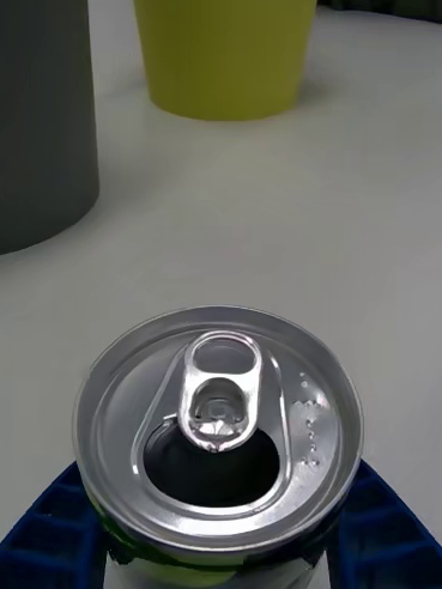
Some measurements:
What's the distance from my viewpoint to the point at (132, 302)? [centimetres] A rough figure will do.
26 centimeters.
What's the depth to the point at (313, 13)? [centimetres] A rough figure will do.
44 centimeters.
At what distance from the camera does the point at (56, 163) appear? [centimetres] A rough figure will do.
28 centimeters.
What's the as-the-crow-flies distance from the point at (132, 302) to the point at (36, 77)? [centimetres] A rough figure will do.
13 centimeters.
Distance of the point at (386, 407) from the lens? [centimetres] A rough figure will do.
21 centimeters.
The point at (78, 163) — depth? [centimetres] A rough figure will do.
30 centimeters.
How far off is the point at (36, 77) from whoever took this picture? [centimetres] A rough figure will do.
25 centimeters.
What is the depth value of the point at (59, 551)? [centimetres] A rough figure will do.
10 centimeters.
